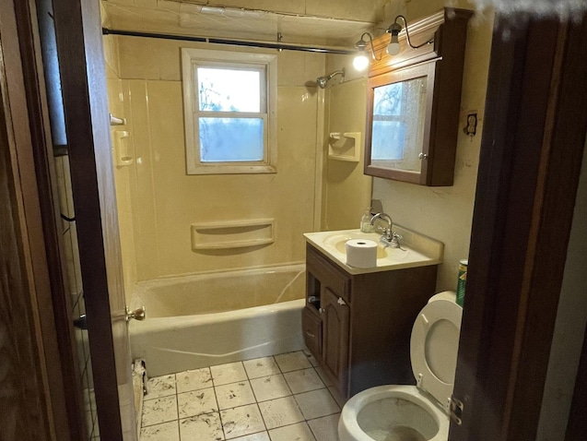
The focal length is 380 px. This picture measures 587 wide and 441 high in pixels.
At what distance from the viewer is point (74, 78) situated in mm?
696

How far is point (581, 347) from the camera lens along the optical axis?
0.71 meters

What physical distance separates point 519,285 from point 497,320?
0.09 m

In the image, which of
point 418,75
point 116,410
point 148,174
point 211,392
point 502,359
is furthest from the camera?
point 148,174

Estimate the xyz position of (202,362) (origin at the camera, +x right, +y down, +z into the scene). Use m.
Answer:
(-0.58, 0.91, 2.44)

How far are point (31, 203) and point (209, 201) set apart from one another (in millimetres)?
2422

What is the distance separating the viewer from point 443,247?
1920 mm

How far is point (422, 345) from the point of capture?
170 cm

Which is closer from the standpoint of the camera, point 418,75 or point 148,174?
point 418,75

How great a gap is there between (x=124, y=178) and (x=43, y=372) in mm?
2177

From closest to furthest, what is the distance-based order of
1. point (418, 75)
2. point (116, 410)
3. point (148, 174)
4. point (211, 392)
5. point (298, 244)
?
point (116, 410), point (418, 75), point (211, 392), point (148, 174), point (298, 244)

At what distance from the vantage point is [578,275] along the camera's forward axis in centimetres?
69

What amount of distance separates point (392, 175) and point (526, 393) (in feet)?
4.78

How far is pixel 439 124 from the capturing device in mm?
1751

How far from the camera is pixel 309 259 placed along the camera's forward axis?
2.36 m

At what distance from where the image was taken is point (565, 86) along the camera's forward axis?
1.93ft

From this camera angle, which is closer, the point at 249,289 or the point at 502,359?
the point at 502,359

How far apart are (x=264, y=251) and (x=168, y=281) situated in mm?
823

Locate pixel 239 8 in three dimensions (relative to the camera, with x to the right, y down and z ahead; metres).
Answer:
(-0.30, -1.16, 2.10)

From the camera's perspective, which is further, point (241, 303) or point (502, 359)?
point (241, 303)

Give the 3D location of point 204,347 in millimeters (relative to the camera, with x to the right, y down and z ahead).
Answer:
(-568, 806, 2427)

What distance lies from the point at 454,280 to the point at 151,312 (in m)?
2.09

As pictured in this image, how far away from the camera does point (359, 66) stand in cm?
222
